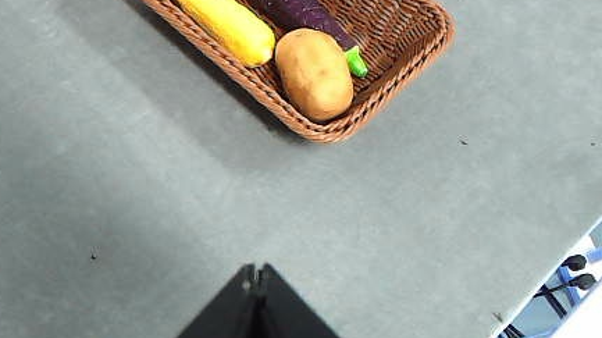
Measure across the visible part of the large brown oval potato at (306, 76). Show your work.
Real span ≈ 5.8 cm
Edge pixels: (284, 84), (346, 63)
Span in the image = √((346 - 284)² + (84 - 63)²) = 65 px
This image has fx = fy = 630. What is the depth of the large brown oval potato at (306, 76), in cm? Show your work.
Depth = focal length × real span / span in the image = 630 × 5.8 / 65 = 56.2 cm
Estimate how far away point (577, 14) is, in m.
0.683
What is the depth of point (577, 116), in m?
0.617
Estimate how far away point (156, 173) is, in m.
0.549
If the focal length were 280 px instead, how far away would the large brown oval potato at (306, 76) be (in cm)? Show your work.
Depth = focal length × real span / span in the image = 280 × 5.8 / 65 = 25.0 cm
